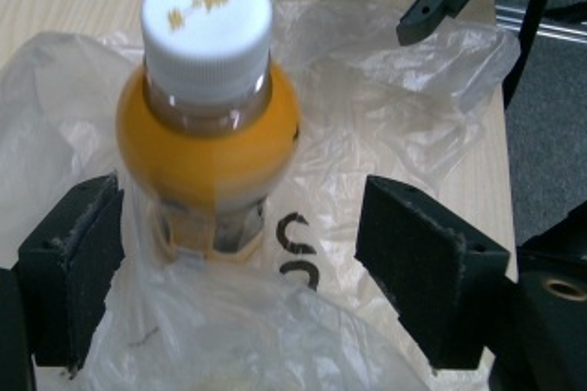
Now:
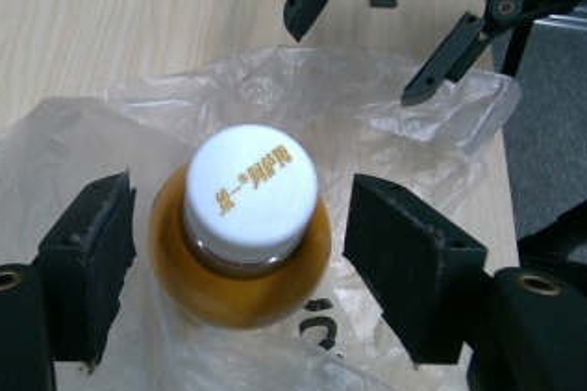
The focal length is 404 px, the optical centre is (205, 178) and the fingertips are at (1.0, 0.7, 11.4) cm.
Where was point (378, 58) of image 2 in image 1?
[376, 12]
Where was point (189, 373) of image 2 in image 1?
[161, 294]
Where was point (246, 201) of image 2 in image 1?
[197, 19]
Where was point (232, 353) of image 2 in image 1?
[207, 279]
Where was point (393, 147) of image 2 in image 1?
[388, 106]
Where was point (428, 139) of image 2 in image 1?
[422, 89]
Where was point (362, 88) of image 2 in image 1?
[358, 40]
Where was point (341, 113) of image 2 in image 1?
[335, 61]
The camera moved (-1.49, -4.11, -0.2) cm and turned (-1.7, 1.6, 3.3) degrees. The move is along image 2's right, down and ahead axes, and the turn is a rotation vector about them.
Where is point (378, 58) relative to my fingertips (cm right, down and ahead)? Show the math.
In image 1: (376, 12)
Lens distortion: small
With the camera's turn undone = (376, 12) rotated by (1.7, -1.6, -3.3) degrees = (355, -10)
Disparity in y = -10 - 58 = -68 px
Pixels from centre = -10 - 178 = -188 px
Depth = (focal length × move down - pixels from centre × move ahead) / disparity = (404 × (-4.11) - (-188) × (-0.2)) / (-68) = (-1660.44 - 37.6) / (-68) = -1698.04 / (-68) = 25.0 cm
Right of the camera = (x - centre x) × depth / focal length = (378 - 205) × 25.0 / 404 = 10.7 cm
Down from the camera = (y - centre y) × depth / focal length = (58 - 178) × 25.0 / 404 = -7.4 cm
Offset = (right, down, depth) - fingertips = (10.7, -7.4, 25.0) - (1.0, 0.7, 11.4) = (9.7, -8.1, 13.6) cm
Is that point where the fingertips would close? no
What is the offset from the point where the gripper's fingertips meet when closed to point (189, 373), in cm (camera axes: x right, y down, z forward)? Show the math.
In image 1: (161, 294)
Lens distortion: small
With the camera's turn undone = (161, 294) rotated by (1.7, -1.6, -3.3) degrees = (156, 284)
Disparity in y = 284 - 373 = -89 px
Pixels from centre = 284 - 178 = 106 px
Depth = (focal length × move down - pixels from centre × move ahead) / disparity = (404 × (-4.11) - 106 × (-0.2)) / (-89) = (-1660.44 - (-21.2)) / (-89) = -1639.24 / (-89) = 18.4 cm
Right of the camera = (x - centre x) × depth / focal length = (189 - 205) × 18.4 / 404 = -0.7 cm
Down from the camera = (y - centre y) × depth / focal length = (373 - 178) × 18.4 / 404 = 8.9 cm
Offset = (right, down, depth) - fingertips = (-0.7, 8.9, 18.4) - (1.0, 0.7, 11.4) = (-1.7, 8.2, 7.0) cm
Is that point where the fingertips would close? no
